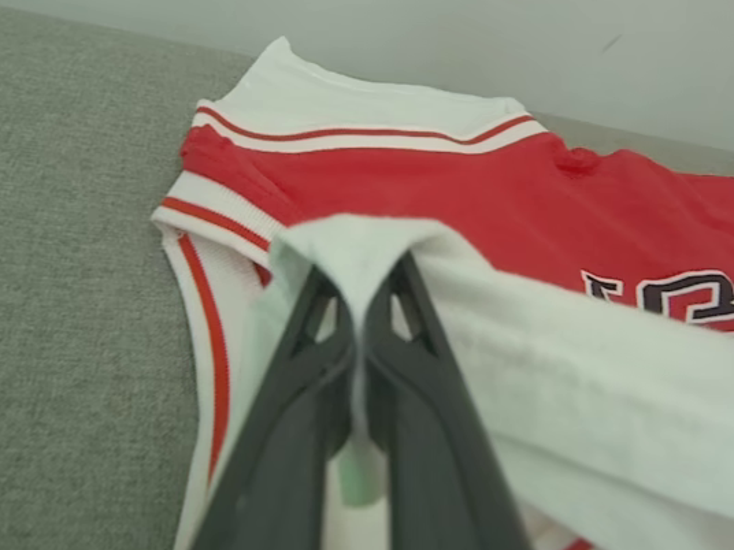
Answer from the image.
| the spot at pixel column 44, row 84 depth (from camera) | 0.237 m |
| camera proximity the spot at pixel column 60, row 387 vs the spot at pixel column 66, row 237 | the spot at pixel column 60, row 387 |
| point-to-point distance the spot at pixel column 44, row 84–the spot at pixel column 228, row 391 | 0.151 m |
